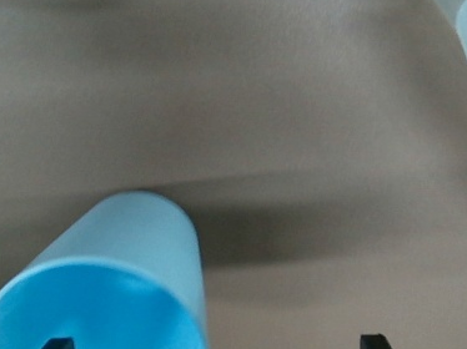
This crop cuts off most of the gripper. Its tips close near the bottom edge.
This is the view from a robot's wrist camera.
What lateral offset do the fingertips have to make up to be aligned with the cup at pixel <116, 286> in cm?
5.7 cm left
The cup at pixel <116, 286>: how far in front of the fingers, along the direction the hand points in cm?
roughly 8.3 cm
